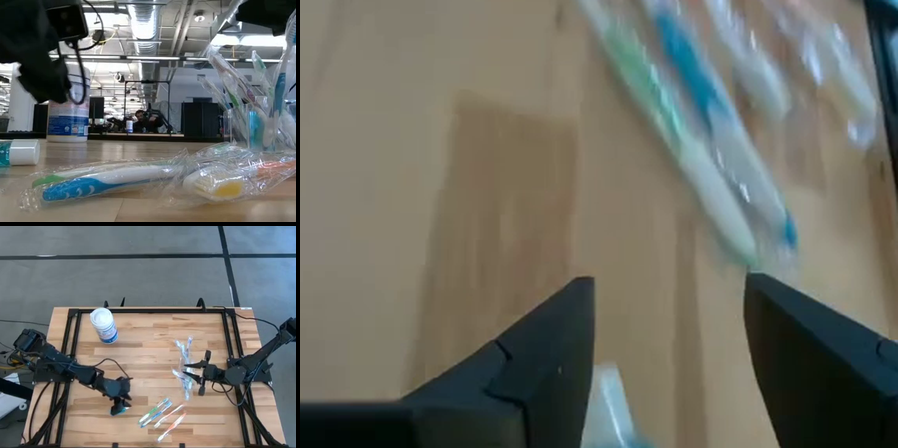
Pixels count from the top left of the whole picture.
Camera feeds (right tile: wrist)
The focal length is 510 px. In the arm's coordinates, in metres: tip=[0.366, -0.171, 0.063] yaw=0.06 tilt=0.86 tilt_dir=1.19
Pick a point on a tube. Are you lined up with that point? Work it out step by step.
Tube: at (614, 431)
Going straight down, the gripper lands at: (563, 335)
Error right in the picture ≈ 0.010 m
Error up in the picture ≈ -0.029 m
Picture right, in the arm's axes = (cos(yaw), sin(yaw)) = (cos(0.06), sin(0.06)) = (0.998, 0.060)
Picture up, in the arm's axes = (-sin(yaw), cos(yaw)) = (-0.060, 0.998)
Move = error right × picture right + error up × picture up = 0.010 × (0.998, 0.060) + (-0.029) × (-0.060, 0.998) = (0.012, -0.028) m
Target = tip + move = (0.366, -0.171) + (0.012, -0.028) = (0.378, -0.199) m
Length of the move = √(0.012² + (-0.028)²) = 0.030 m
Lined up (within 0.02 m)? 0.030 ≥ 0.02, so no
